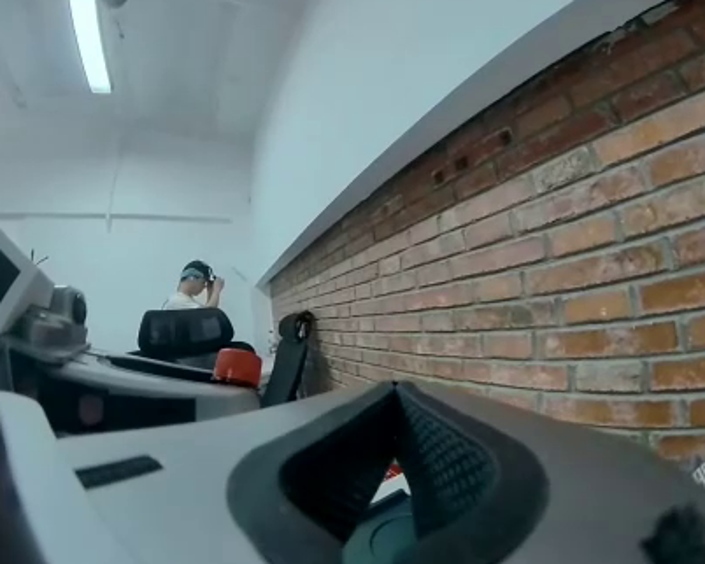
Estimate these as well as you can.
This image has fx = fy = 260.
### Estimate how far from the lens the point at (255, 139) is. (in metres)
2.803 metres.

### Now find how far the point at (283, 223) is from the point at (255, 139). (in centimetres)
206.4 centimetres.

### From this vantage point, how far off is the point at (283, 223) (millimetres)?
1424 millimetres.

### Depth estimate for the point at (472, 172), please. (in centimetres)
50.2 centimetres.

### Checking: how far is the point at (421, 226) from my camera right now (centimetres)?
66.2 centimetres.

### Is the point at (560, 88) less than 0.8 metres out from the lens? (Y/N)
Y.

